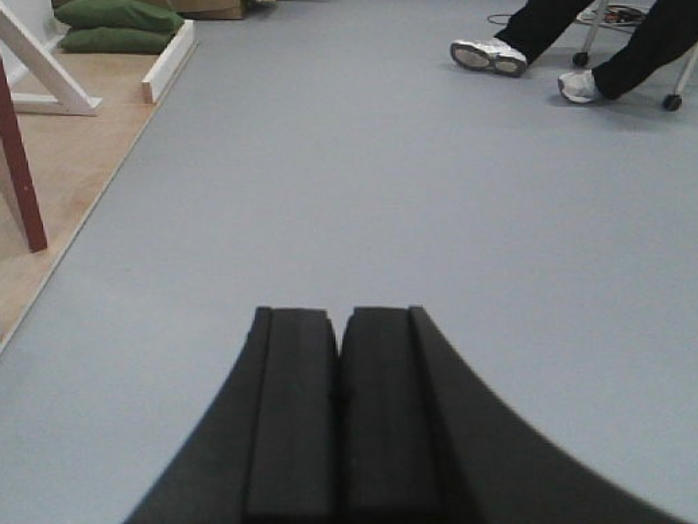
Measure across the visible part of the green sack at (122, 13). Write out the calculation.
Actual size ≈ 47.3 cm
Opposite edges: (55, 10), (181, 17)
Apparent size = sqrt((181 - 55)^2 + (17 - 10)^2) = 126 px
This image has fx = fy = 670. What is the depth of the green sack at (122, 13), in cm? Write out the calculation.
Depth = focal length * actual size / apparent size = 670 * 47.3 / 126 = 251.5 cm
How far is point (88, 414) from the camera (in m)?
1.196
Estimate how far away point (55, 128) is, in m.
2.100
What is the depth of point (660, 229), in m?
1.728
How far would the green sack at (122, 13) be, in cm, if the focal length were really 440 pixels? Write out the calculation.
Depth = focal length * actual size / apparent size = 440 * 47.3 / 126 = 165.2 cm
